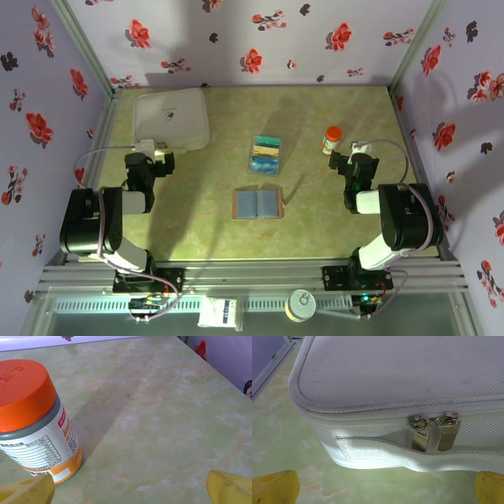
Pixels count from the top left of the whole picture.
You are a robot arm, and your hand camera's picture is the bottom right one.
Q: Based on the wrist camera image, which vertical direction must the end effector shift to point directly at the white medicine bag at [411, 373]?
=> Needs to go up.
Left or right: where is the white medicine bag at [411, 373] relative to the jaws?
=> Easy: right.
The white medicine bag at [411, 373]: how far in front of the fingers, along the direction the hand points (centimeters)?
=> 4.3 cm.
